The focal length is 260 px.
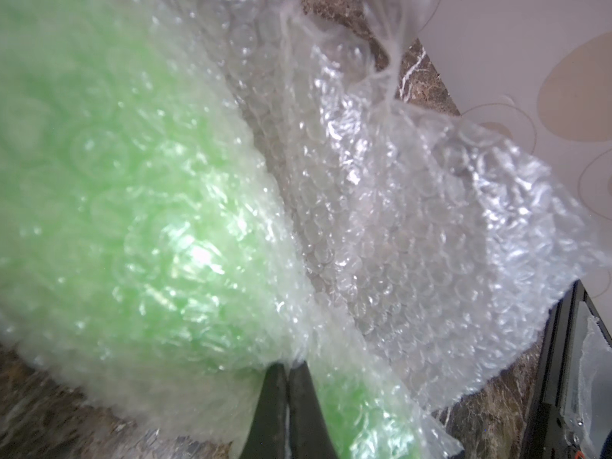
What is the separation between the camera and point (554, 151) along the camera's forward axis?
350 mm

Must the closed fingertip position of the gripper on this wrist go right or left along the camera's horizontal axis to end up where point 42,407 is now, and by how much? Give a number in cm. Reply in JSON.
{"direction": "left", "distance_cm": 9.3}

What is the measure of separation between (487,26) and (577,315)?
0.35 metres

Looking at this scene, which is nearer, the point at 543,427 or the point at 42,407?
the point at 42,407

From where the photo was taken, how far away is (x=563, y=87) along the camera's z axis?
313mm

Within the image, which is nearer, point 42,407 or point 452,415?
point 42,407

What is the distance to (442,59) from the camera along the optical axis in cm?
36.2

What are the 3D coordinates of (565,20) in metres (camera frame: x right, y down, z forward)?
(0.264, -0.200, 0.285)

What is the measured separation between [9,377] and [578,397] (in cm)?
48.8

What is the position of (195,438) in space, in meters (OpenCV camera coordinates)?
(-0.049, 0.086, 0.110)

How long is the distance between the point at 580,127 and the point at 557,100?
0.129 feet

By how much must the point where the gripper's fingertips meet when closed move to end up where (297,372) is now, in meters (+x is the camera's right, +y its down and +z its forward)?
(0.004, -0.006, -0.010)

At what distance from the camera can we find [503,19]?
1.015ft

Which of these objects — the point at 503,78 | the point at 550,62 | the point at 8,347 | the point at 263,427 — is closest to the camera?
the point at 263,427

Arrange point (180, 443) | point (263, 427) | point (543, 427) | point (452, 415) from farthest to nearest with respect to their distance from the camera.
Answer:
point (543, 427)
point (452, 415)
point (180, 443)
point (263, 427)

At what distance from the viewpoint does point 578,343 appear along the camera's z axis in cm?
34.2

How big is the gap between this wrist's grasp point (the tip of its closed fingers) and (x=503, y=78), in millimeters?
416

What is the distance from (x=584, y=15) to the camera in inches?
10.89

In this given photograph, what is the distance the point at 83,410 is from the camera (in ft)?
0.32

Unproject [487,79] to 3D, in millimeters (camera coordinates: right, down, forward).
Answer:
(230, -179, 348)

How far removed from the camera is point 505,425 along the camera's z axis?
245 millimetres

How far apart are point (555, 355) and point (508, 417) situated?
0.12m

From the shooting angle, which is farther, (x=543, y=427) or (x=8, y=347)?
(x=543, y=427)

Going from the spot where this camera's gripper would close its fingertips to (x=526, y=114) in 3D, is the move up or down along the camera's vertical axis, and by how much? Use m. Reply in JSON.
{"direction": "up", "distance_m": 0.185}

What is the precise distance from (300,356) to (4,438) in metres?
0.11

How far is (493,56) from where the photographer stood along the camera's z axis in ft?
1.09

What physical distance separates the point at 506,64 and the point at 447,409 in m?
0.36
